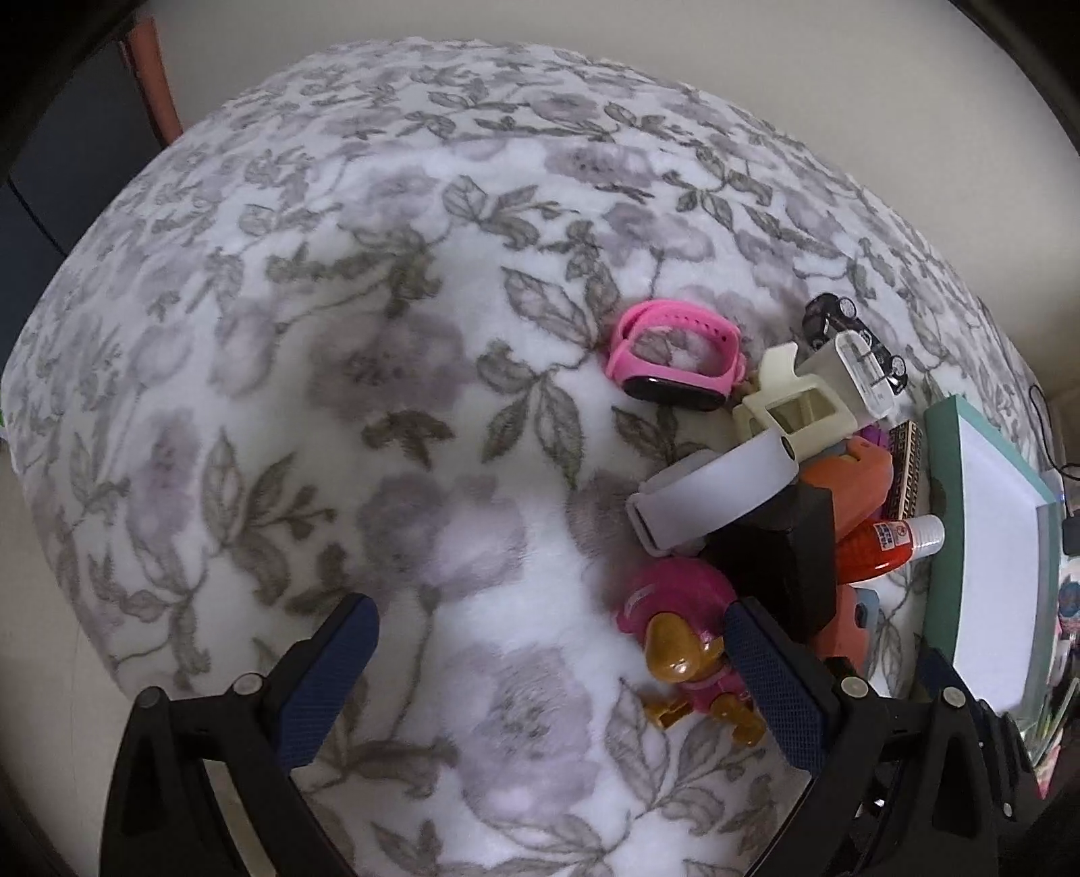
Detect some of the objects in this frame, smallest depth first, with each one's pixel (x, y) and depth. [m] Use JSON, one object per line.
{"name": "black box", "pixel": [780, 554], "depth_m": 0.109}
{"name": "white wristband", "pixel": [694, 498], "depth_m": 0.120}
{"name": "orange plastic object", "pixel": [842, 637], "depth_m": 0.129}
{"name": "red bottle", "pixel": [873, 549], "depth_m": 0.132}
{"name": "orange plastic object", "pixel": [859, 481], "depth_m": 0.136}
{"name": "cream plastic part", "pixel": [805, 409], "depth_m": 0.152}
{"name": "pink fitness band", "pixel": [640, 378], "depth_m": 0.155}
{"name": "black toy car", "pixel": [827, 314], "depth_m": 0.167}

